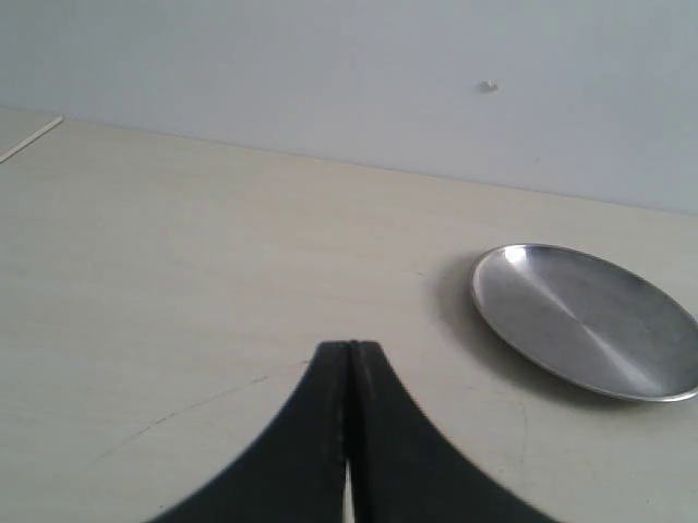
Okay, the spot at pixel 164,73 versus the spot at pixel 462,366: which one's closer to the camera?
The spot at pixel 462,366 is the nearer one.

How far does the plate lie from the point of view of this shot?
The camera is 47.9 centimeters from the plate.

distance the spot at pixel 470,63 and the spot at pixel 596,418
Close to 40.8 centimeters.

